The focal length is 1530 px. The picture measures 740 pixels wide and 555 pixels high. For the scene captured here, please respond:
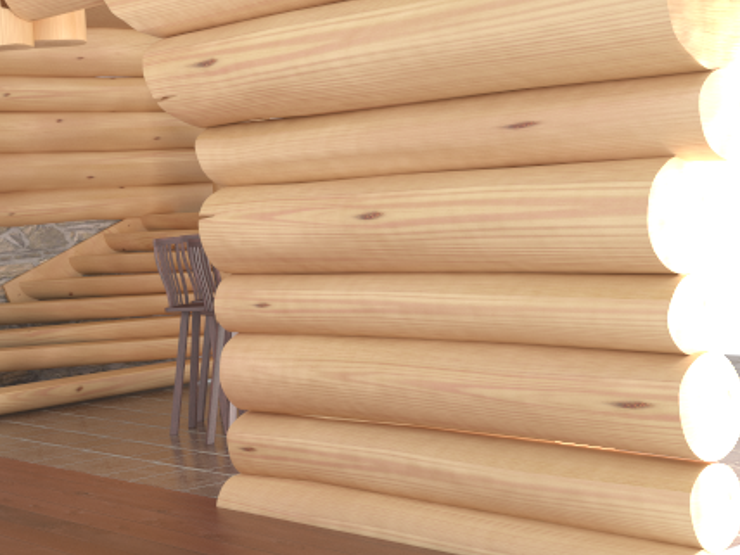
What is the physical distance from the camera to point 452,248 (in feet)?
21.6

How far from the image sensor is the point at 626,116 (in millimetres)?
5912

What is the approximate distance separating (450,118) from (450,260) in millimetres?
619

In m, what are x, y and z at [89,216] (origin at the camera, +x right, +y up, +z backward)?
(-2.55, 0.55, -13.91)

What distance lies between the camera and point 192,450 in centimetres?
968

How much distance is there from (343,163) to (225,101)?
82cm

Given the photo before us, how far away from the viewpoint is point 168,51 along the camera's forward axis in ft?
26.4

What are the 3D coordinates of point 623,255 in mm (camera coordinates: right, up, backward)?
(974, 88, -5896)

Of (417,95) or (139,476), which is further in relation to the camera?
(139,476)

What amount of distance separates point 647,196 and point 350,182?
1839 mm

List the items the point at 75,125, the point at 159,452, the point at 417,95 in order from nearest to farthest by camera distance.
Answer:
the point at 417,95 < the point at 159,452 < the point at 75,125

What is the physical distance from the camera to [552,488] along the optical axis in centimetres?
625

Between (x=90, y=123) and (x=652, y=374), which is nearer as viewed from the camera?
(x=652, y=374)

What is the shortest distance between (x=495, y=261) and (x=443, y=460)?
935mm

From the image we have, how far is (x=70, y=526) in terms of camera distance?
762 cm

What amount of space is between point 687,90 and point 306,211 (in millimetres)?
2194

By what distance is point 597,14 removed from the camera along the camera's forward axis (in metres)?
5.82

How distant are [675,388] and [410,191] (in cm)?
163

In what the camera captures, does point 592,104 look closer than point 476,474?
Yes

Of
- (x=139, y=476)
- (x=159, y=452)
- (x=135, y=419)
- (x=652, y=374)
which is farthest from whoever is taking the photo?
(x=135, y=419)

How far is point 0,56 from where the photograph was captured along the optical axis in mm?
13203

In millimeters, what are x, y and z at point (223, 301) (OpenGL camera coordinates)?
(-748, -122, -7874)

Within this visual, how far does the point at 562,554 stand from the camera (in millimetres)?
6161
